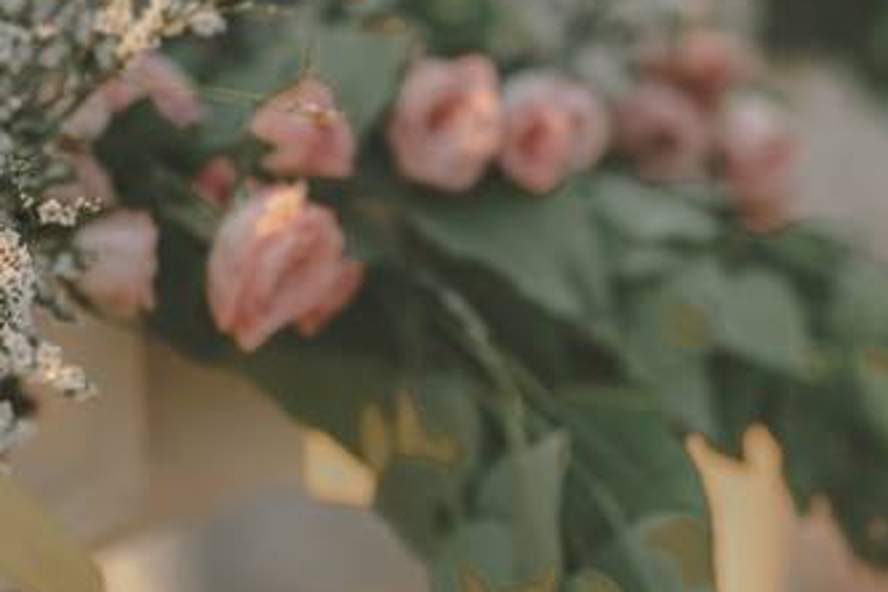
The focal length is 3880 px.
the blush rose at (278, 268) span across (millimetres) ... 35
